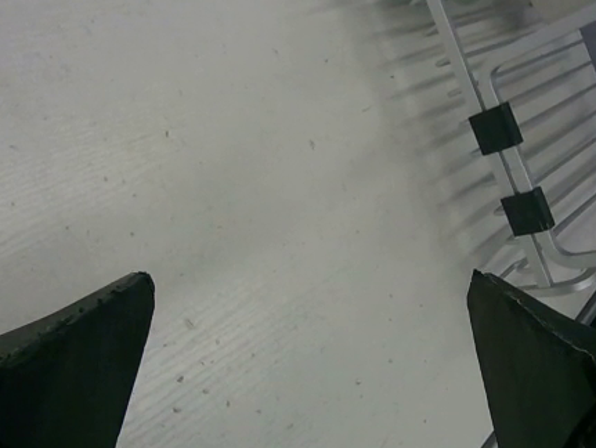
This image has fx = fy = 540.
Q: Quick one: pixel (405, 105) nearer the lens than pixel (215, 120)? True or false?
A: false
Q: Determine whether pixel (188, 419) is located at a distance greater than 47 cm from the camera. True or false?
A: false
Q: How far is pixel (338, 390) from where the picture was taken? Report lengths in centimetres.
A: From the viewpoint of this photo, pixel (338, 390) is 35 cm away.
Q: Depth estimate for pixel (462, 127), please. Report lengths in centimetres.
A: In camera coordinates, pixel (462, 127) has a depth of 47 cm.
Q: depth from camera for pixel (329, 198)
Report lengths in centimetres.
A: The z-distance from the camera to pixel (329, 198) is 37 cm.
